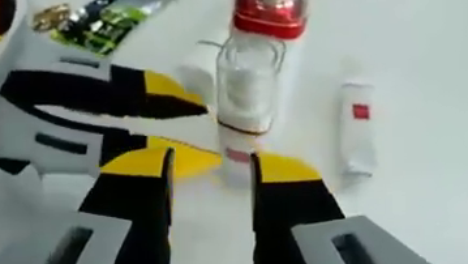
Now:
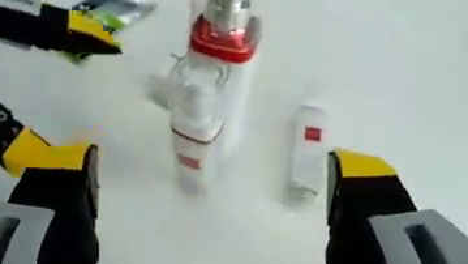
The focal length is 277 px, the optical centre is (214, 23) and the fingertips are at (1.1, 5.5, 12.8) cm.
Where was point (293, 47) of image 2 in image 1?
[326, 24]
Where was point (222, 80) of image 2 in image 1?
[278, 60]
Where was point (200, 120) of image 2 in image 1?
[252, 109]
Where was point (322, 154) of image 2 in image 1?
[373, 134]
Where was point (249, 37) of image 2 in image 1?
[299, 10]
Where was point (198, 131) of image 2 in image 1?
[250, 121]
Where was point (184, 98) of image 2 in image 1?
[233, 86]
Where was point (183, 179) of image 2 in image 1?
[233, 175]
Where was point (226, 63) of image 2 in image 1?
[278, 40]
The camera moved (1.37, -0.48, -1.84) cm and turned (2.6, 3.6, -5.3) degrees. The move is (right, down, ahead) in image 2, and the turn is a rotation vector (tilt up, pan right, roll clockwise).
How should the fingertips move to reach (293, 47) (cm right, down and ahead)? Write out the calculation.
Same point in image 1: (326, 24)
Lens distortion: too large to triangulate
Estimated depth ~ 35.5 cm
Right of the camera ~ 10.5 cm
Down from the camera ~ 3.1 cm
From the fingertips = (right, down, depth) - fingertips = (10.5, 3.1, 35.5) - (1.1, 5.5, 12.8) = (9.4, -2.4, 22.7) cm
Would the fingertips close on that exact spot? no
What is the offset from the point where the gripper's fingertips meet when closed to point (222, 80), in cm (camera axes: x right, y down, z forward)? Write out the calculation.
Same point in image 1: (278, 60)
Lens distortion: small
Corrected for the turn = (278, 60) rotated by (-2.6, -3.6, 5.3) degrees = (256, 77)
Parallax in x = 256 - 222 = 34 px
Pixels from centre = 256 - 214 = 42 px
Depth = (focal length * move right - pixels from centre * move ahead) / parallax = (277 * 1.37 - 42 * (-1.84)) / 34 = (379.49 - (-77.28)) / 34 = 456.77 / 34 = 13.4 cm
Right of the camera = (x - centre x) * depth / focal length = (222 - 214) * 13.4 / 277 = 0.4 cm
Down from the camera = (y - centre y) * depth / focal length = (80 - 23) * 13.4 / 277 = 2.8 cm
From the fingertips = (right, down, depth) - fingertips = (0.4, 2.8, 13.4) - (1.1, 5.5, 12.8) = (-0.7, -2.7, 0.6) cm
Would the fingertips close on that exact spot? no
